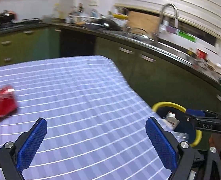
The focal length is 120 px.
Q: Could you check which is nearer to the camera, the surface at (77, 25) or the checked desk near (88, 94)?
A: the checked desk near (88, 94)
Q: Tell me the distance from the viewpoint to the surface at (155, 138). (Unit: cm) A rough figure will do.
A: 9 centimeters
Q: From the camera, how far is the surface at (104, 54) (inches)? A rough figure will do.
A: 39 inches
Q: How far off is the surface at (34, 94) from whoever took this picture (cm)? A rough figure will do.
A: 31 centimeters
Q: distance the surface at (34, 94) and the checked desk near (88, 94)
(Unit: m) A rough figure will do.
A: 0.16 meters
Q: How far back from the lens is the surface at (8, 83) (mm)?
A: 310 millimeters
